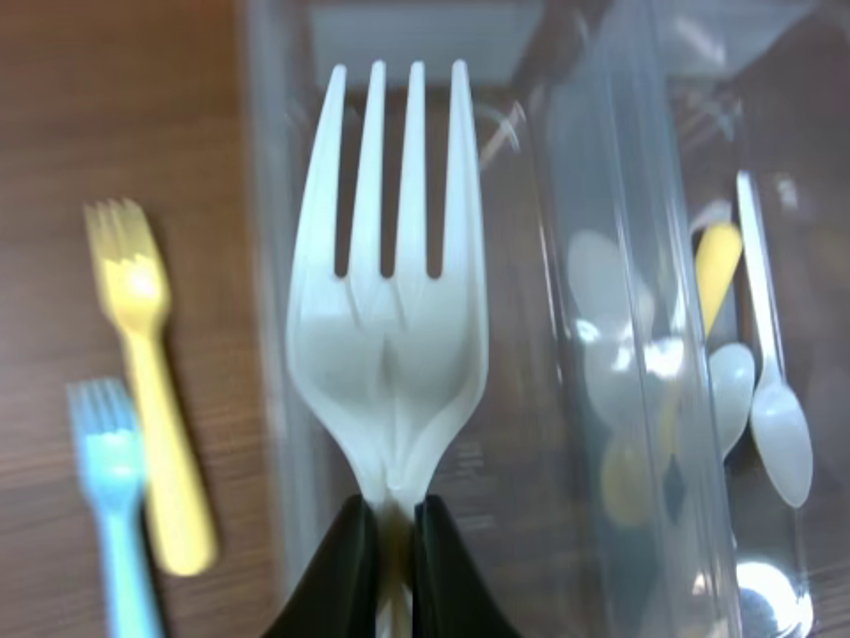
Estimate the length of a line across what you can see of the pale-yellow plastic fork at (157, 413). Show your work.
Actual span ≈ 16.7 cm
Endpoints: (115, 201), (190, 575)
Apparent span = sqrt((190 - 115)^2 + (575 - 201)^2) = 381 px
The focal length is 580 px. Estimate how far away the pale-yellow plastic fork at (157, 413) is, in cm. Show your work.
Distance from the camera = focal length * actual span / apparent span = 580 * 16.7 / 381 = 25.4 cm
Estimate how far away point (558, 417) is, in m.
0.279
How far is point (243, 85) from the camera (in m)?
0.275
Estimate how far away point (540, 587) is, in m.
0.270
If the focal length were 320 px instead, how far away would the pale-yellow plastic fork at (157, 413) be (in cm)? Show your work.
Distance from the camera = focal length * actual span / apparent span = 320 * 16.7 / 381 = 14.0 cm
